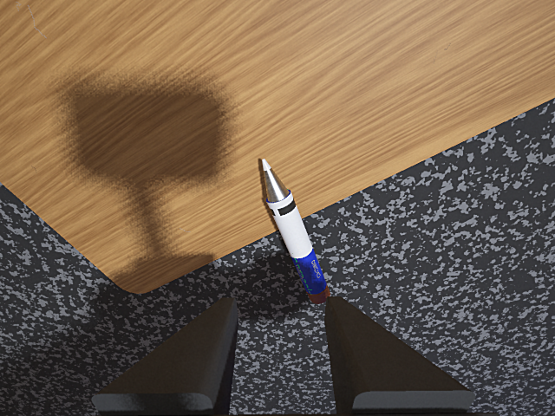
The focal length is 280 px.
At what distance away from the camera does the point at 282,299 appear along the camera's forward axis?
7.40 inches

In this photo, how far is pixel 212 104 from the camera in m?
0.128

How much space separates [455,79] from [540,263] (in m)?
0.132

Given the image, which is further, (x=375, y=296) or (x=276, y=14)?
(x=375, y=296)

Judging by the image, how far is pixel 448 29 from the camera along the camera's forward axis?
11.4 cm

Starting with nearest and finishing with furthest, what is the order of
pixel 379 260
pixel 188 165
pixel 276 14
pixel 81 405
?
pixel 276 14 < pixel 188 165 < pixel 379 260 < pixel 81 405

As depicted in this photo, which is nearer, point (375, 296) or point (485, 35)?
point (485, 35)

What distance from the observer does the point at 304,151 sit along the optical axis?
0.454 ft

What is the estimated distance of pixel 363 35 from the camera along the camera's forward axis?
4.52 inches

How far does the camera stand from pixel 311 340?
208 millimetres

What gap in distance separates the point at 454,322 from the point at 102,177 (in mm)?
242

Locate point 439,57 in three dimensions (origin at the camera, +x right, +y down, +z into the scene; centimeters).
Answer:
(6.8, -6.3, 11.8)

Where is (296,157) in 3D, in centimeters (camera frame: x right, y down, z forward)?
(0.9, -2.5, 14.0)

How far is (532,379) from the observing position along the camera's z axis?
0.229 metres

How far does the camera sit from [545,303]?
0.617 feet

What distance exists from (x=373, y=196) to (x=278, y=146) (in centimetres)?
5.8

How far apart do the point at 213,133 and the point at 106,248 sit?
0.099 metres
